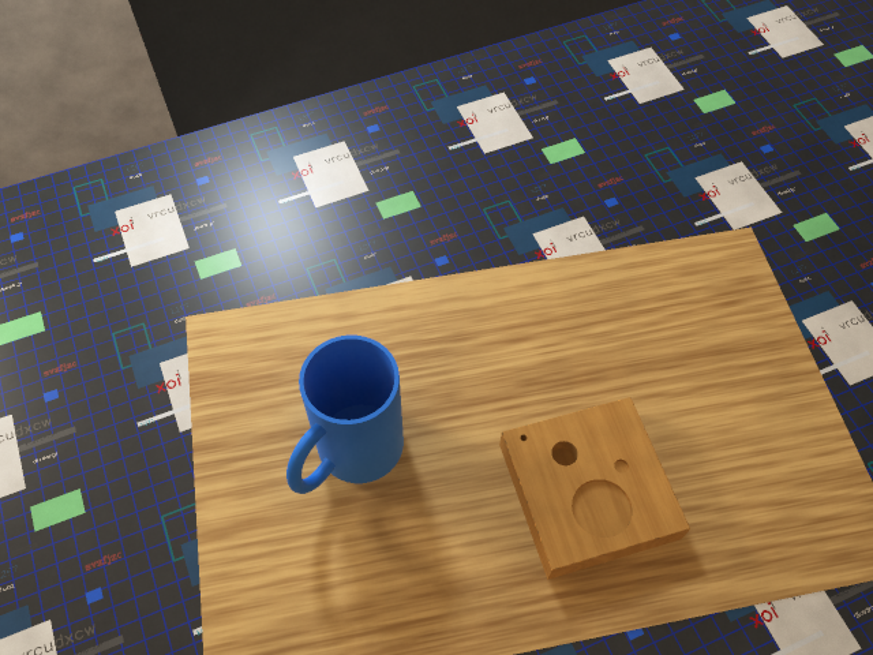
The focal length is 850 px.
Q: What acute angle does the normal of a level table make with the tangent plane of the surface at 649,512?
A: approximately 90 degrees
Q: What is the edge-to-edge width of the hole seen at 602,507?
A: approximately 0.04 m
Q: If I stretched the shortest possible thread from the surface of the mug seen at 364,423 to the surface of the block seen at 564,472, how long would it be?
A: approximately 0.07 m
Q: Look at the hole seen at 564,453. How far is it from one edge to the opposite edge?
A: approximately 0.02 m
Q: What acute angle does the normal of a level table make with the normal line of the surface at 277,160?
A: approximately 0 degrees
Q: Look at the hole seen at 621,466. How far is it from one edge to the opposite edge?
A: approximately 0.01 m
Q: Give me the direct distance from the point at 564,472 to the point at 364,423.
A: approximately 0.16 m
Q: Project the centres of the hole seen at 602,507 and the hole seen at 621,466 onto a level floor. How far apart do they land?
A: approximately 0.04 m
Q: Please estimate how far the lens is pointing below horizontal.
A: approximately 59 degrees
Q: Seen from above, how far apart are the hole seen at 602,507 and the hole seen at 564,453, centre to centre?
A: approximately 0.05 m
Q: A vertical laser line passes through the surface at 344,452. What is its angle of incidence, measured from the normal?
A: approximately 90 degrees
